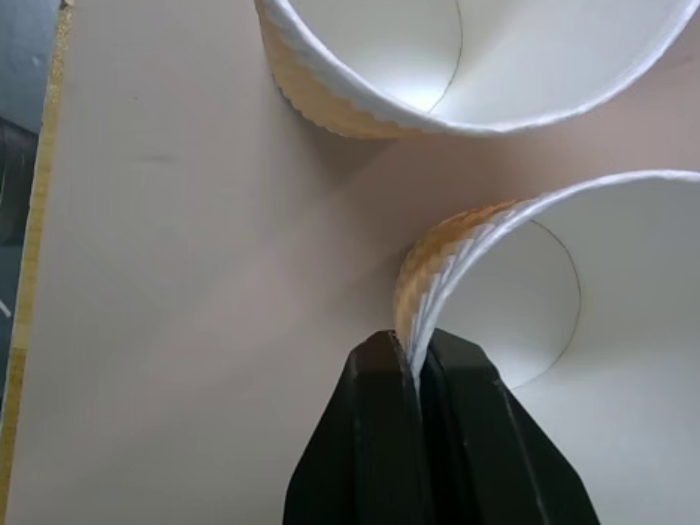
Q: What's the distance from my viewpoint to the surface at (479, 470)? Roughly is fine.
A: 0.06 m
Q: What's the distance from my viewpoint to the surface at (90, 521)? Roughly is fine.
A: 0.17 m
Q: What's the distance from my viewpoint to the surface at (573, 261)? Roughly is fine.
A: 0.16 m
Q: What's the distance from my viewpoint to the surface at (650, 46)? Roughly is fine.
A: 0.09 m
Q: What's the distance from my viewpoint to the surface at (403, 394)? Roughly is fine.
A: 0.07 m
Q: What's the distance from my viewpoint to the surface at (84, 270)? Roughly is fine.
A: 0.16 m
